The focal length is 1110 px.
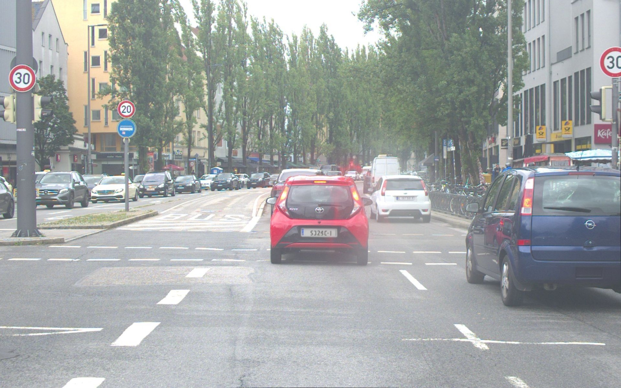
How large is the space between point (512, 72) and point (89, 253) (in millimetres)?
49580

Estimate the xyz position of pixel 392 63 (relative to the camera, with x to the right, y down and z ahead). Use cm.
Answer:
(504, -756, 6648)

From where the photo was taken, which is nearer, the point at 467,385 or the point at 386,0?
the point at 467,385

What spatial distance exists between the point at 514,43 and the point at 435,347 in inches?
2174

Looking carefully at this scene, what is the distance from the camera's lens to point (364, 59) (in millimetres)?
67945

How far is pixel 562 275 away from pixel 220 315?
11.9 feet

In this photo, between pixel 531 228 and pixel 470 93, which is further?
pixel 470 93

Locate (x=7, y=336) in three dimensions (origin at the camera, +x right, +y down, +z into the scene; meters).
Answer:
(-2.77, 1.34, 10.22)

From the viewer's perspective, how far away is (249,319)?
11.3 m

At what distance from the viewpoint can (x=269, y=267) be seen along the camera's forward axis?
17.2 meters

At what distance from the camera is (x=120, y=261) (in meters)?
18.5

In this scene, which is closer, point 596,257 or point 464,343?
point 464,343

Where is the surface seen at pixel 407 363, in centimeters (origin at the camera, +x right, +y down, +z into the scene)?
(79, 138, 890)

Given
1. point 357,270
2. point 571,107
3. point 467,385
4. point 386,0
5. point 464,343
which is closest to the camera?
point 467,385

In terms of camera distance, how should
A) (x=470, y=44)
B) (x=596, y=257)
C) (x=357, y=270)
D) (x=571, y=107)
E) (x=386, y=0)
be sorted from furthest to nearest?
(x=571, y=107), (x=386, y=0), (x=470, y=44), (x=357, y=270), (x=596, y=257)

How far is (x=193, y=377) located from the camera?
323 inches

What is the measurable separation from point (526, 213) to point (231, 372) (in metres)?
4.90

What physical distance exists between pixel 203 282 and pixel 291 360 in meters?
6.19

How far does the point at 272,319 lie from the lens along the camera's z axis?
1129cm

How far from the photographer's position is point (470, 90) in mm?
64632

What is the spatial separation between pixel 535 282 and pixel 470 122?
54.8m

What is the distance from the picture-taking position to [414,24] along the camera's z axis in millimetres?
66961

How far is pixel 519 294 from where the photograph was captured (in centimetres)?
1219
